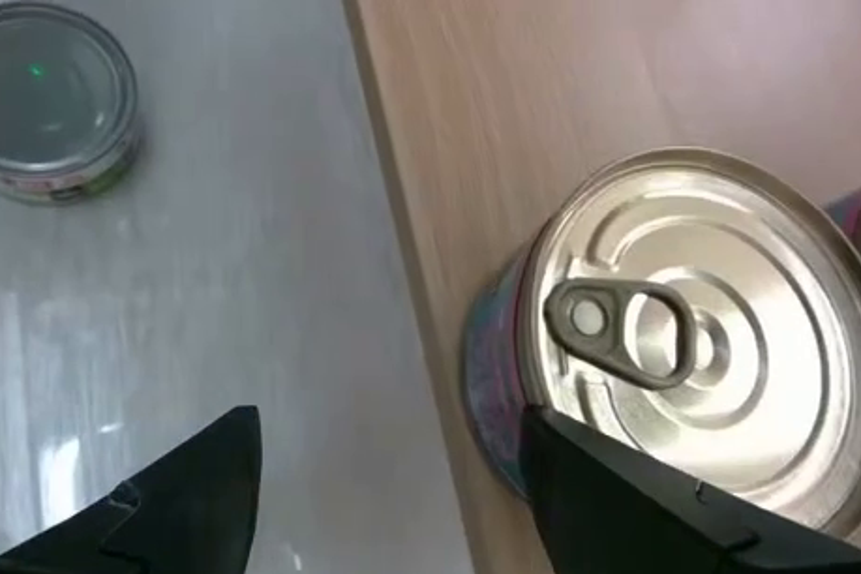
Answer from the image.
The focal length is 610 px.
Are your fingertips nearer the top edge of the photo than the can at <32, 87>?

No.

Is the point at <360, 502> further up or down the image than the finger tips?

In the image, the point at <360, 502> appears further down.

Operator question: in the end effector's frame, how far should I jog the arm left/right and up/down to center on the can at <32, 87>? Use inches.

You'd move 5.9 in left and 2.6 in up.

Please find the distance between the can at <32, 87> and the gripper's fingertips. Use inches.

Something like 9.9 in.

